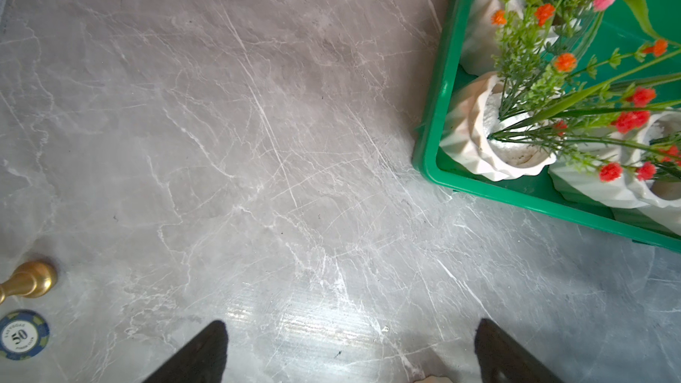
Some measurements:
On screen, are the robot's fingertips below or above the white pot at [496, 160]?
In the photo, the robot's fingertips are below the white pot at [496, 160].
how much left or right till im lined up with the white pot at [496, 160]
Something like 11.2 cm right.
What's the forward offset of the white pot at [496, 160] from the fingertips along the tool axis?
About 12.3 cm along the axis.
